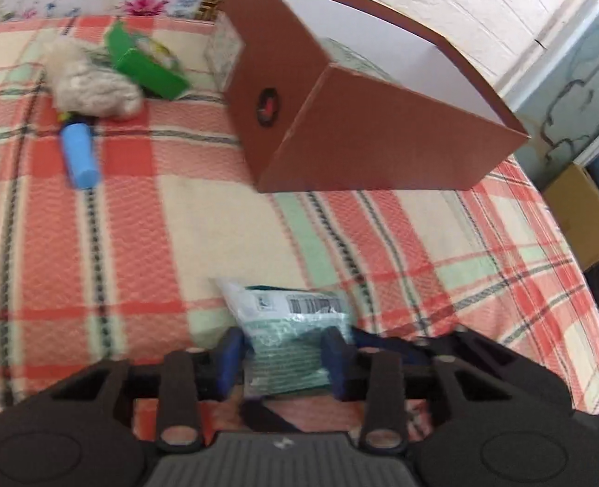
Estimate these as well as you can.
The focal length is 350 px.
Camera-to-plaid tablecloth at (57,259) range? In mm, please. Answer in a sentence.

The plaid tablecloth at (57,259) appears at a camera distance of 135 mm.

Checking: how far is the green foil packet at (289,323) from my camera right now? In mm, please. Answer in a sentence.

Seen from the camera, the green foil packet at (289,323) lies at a depth of 144 mm.

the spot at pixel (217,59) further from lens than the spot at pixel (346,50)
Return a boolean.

false

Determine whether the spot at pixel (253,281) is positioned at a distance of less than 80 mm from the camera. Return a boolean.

false

